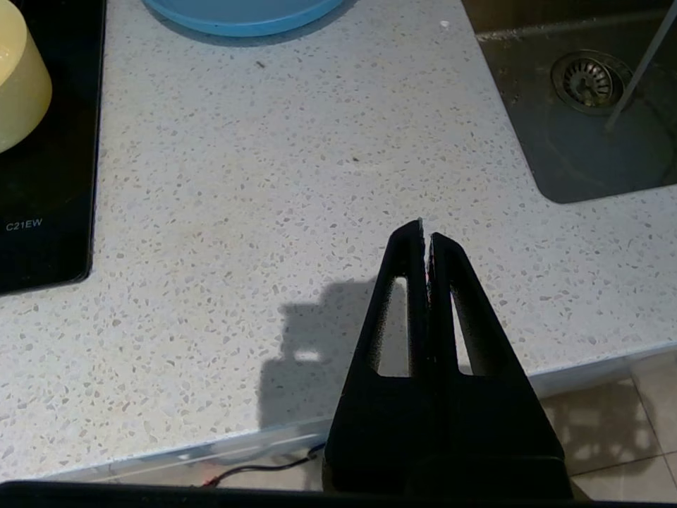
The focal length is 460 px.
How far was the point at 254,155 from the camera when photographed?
0.323 metres

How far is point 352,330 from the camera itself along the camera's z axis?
0.269 m

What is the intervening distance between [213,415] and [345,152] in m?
0.187

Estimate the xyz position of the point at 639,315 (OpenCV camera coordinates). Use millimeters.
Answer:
(181, 37, 258)

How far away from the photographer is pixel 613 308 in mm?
262

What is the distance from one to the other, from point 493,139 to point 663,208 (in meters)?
0.123

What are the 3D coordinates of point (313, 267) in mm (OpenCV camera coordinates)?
(-15, 9, 286)

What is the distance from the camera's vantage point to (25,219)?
1.015 ft

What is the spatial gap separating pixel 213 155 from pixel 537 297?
9.21 inches

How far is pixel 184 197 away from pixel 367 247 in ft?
0.415

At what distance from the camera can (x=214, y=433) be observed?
0.820 feet

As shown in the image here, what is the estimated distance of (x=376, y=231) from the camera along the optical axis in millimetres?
294

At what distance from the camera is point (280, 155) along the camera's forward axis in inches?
12.68

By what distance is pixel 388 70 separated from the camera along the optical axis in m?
0.349

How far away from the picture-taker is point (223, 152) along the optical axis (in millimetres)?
325

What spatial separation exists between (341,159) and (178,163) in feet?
0.367

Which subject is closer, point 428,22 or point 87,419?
point 87,419

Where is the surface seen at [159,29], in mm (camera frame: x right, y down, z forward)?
(-141, -179, 378)

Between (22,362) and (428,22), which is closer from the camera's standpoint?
(22,362)

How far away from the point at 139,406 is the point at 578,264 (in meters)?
0.272
